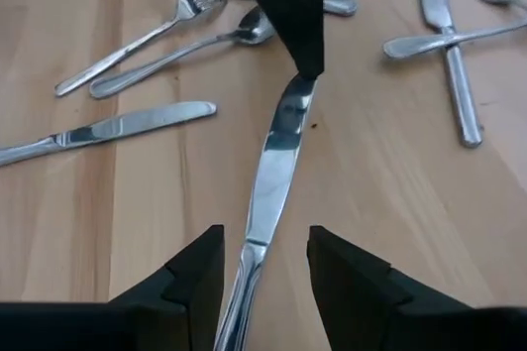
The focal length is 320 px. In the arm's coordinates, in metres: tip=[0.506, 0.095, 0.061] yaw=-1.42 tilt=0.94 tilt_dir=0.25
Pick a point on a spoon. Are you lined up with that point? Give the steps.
Spoon: at (401, 48)
Going straight down, the gripper lands at: (273, 280)
Offset right in the image ≈ 0.105 m
Offset up in the image ≈ 0.165 m
Image right, in the arm's axes = (cos(yaw), sin(yaw)) = (cos(-1.42), sin(-1.42)) = (0.150, -0.989)
Image up, in the arm's axes = (-sin(yaw), cos(yaw)) = (0.989, 0.150)
Move = offset right · image right + offset up · image up = 0.105 · (0.150, -0.989) + 0.165 · (0.989, 0.150) = (0.179, -0.079) m
New position = tip + move = (0.506, 0.095) + (0.179, -0.079) = (0.685, 0.016) m
Distance to move = √(0.179² + (-0.079)²) = 0.196 m
Lined up (within 0.02 m)? 0.196 ≥ 0.02, so no
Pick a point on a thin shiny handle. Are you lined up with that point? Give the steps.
Thin shiny handle: at (122, 54)
Going straight down, the gripper lands at: (273, 280)
Offset right in the image ≈ -0.111 m
Offset up in the image ≈ 0.182 m
Image right, in the arm's axes = (cos(yaw), sin(yaw)) = (cos(-1.42), sin(-1.42)) = (0.150, -0.989)
Image up, in the arm's axes = (-sin(yaw), cos(yaw)) = (0.989, 0.150)
Move = offset right · image right + offset up · image up = -0.111 · (0.150, -0.989) + 0.182 · (0.989, 0.150) = (0.163, 0.137) m
New position = tip + move = (0.506, 0.095) + (0.163, 0.137) = (0.669, 0.232) m
Distance to move = √(0.163² + 0.137²) = 0.213 m
Lined up (within 0.02 m)? 0.213 ≥ 0.02, so no
